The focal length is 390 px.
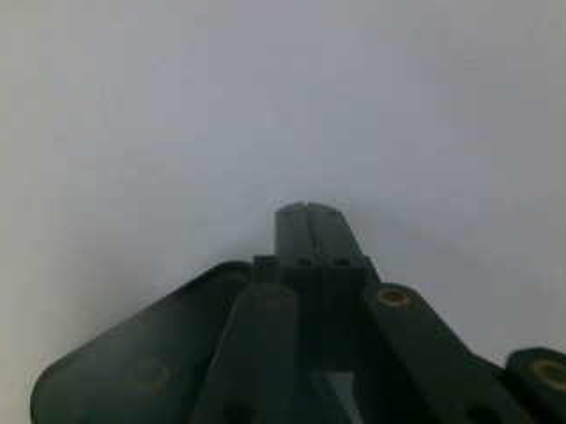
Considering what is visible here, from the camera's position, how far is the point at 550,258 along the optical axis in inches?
4.07

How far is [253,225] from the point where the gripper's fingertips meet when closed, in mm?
15

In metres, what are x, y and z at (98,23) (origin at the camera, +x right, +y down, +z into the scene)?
(-0.069, -0.070, 0.140)

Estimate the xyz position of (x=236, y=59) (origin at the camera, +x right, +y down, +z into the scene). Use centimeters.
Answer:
(-1.6, -5.2, 12.9)

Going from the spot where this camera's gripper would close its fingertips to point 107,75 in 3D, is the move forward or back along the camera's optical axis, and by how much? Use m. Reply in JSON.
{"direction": "forward", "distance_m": 0.022}

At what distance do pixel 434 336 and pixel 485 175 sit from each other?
0.069 m

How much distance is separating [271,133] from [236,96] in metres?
0.018

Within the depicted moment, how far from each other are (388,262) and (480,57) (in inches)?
2.69

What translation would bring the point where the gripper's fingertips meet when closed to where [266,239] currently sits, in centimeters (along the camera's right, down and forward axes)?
(-1.1, 0.2, 0.1)

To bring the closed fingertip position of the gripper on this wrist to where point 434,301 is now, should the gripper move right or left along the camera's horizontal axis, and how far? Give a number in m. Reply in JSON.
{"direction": "right", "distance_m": 0.035}

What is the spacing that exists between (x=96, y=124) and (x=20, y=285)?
0.195 feet

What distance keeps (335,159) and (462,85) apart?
0.144ft

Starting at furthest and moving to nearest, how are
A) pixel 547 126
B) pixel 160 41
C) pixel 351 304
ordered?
pixel 160 41 → pixel 547 126 → pixel 351 304

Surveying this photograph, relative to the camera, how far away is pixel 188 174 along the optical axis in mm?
123

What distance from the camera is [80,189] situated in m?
0.127

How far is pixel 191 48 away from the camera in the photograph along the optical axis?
132 mm

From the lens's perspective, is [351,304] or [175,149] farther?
[175,149]

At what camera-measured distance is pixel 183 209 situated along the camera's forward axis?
12.1 centimetres

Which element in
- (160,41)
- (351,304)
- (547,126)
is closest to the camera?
(351,304)

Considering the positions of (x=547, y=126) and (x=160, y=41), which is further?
(x=160, y=41)

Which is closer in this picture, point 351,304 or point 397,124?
point 351,304

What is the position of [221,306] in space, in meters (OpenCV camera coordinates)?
(-0.014, 0.022, 0.090)

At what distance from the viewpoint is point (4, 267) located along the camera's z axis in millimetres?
126

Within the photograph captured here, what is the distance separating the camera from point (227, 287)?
0.094 metres

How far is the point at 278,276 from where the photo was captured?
76 millimetres

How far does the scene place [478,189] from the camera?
0.109 meters
